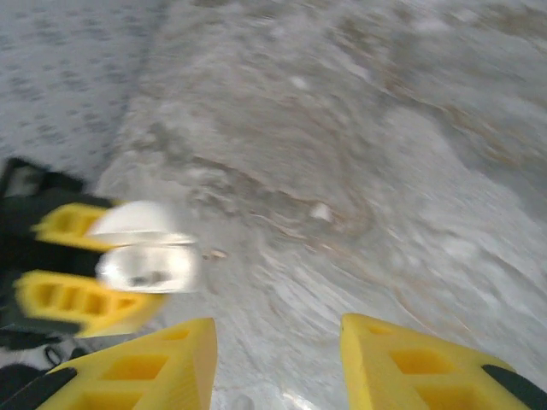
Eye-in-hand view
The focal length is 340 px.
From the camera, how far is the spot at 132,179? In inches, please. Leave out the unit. 23.5
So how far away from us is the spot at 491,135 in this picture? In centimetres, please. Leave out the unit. 27.6
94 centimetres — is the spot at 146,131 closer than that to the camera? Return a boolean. true
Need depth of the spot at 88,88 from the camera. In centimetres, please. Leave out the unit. 67.1
